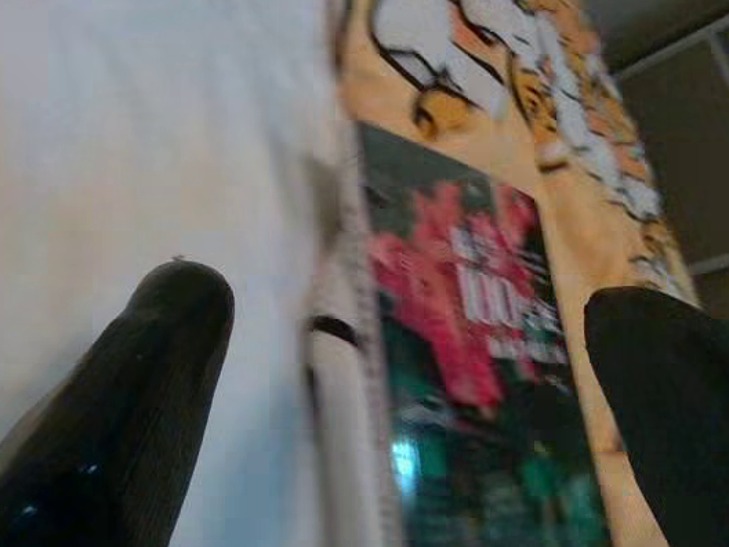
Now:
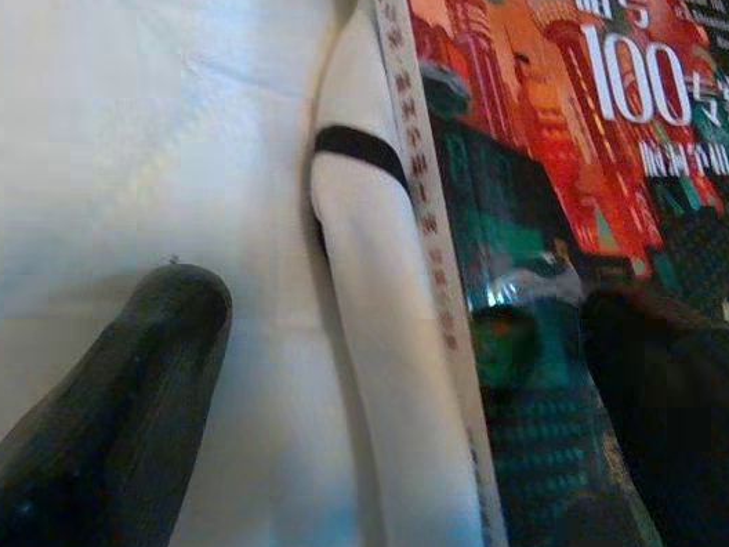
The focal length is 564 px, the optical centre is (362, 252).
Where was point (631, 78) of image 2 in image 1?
[484, 297]
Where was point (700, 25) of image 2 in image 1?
[525, 268]
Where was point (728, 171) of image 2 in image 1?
[540, 359]
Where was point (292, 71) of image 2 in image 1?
[294, 274]
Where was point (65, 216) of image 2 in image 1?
hidden
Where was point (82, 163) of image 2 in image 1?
hidden
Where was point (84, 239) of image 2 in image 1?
hidden
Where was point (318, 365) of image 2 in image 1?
[295, 455]
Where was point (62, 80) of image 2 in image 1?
hidden
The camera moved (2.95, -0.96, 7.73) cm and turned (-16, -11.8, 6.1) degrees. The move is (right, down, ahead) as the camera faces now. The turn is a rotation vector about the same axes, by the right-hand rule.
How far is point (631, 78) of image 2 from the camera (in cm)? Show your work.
Same point in image 1: (484, 297)
Lens distortion: small
Without the rotation = (484, 297) rotated by (16, 11.8, -6.1) degrees = (614, 114)
Disparity in y = 114 − 78 = 36 px
Pixels from centre = 114 − 252 = -138 px
Depth = (focal length × move down − pixels from centre × move ahead) / disparity = (564 × (-0.96) − (-138) × 7.73) / 36 = (-541.44 − (-1066.74)) / 36 = 525.3 / 36 = 14.6 cm
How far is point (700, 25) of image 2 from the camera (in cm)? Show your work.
Same point in image 1: (525, 268)
Lens distortion: small
Without the rotation = (525, 268) rotated by (16, 11.8, -6.1) degrees = (663, 74)
Disparity in y = 74 − 25 = 49 px
Pixels from centre = 74 − 252 = -178 px
Depth = (focal length × move down − pixels from centre × move ahead) / disparity = (564 × (-0.96) − (-178) × 7.73) / 49 = (-541.44 − (-1375.94)) / 49 = 834.5 / 49 = 17.0 cm
